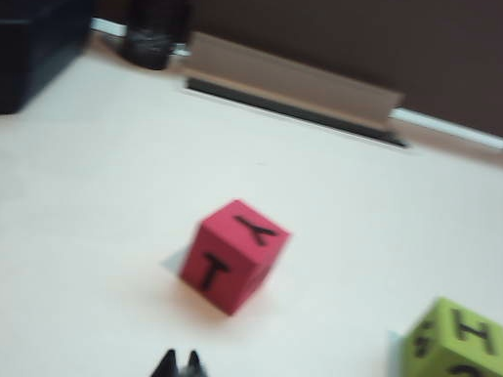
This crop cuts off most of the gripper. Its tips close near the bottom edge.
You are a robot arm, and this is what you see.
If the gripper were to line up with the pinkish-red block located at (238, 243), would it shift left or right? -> right
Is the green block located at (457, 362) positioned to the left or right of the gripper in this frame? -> right
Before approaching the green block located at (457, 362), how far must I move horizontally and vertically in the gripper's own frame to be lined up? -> right 15.1 cm; down 14.6 cm
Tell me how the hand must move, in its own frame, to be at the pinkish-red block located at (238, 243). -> right 1.7 cm; down 8.9 cm; forward 16.9 cm
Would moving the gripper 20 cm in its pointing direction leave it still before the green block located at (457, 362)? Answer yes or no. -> no
